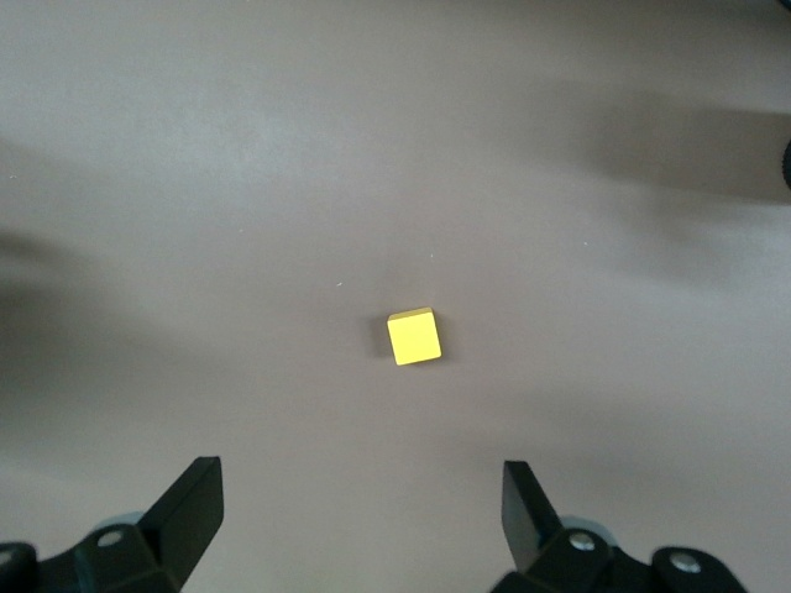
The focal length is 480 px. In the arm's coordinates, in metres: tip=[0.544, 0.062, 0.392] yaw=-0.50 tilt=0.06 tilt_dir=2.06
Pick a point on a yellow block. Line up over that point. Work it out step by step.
Yellow block: at (413, 328)
Where the gripper would land: (403, 327)
Gap right in the picture ≈ 0.012 m
Gap up in the picture ≈ 0.000 m
Picture right, in the arm's axes = (cos(yaw), sin(yaw)) = (cos(-0.50), sin(-0.50)) = (0.878, -0.479)
Picture up, in the arm's axes = (-sin(yaw), cos(yaw)) = (0.479, 0.878)
Move = gap right * picture right + gap up * picture up = 0.012 * (0.878, -0.479) + 0.000 * (0.479, 0.878) = (0.011, -0.006) m
New position = tip + move = (0.544, 0.062) + (0.011, -0.006) = (0.555, 0.056) m
Length of the move = sqrt(0.011^2 + (-0.006)^2) = 0.013 m
Lined up to begin with (within 0.02 m)? 0.013 < 0.02, so yes
